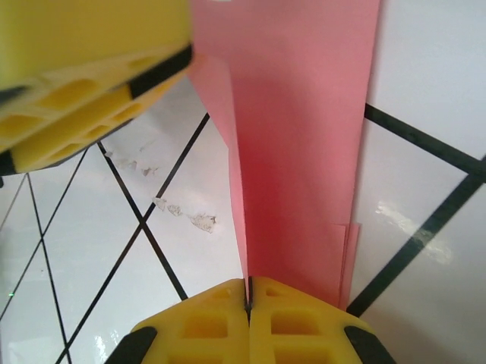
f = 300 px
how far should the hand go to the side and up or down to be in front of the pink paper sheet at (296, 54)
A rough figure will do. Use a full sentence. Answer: Before approaching the pink paper sheet at (296, 54), the arm must first move 2 cm to the right and 7 cm up.
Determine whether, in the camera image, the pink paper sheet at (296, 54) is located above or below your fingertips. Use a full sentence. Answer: The pink paper sheet at (296, 54) appears above the fingertips in the camera image.
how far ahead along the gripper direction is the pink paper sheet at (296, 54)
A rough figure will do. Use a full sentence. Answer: The approach-axis offset between the TCP and the pink paper sheet at (296, 54) is 5 cm.
